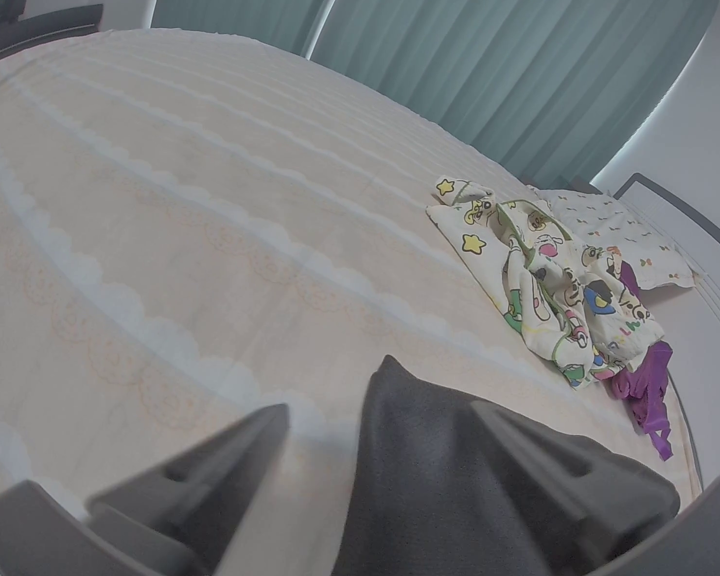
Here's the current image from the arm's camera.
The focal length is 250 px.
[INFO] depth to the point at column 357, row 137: 0.330m
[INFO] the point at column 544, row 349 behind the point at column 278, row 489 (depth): 0.102m
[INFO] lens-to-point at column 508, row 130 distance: 1.097m
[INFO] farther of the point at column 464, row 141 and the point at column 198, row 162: the point at column 464, row 141
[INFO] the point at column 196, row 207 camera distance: 0.130m
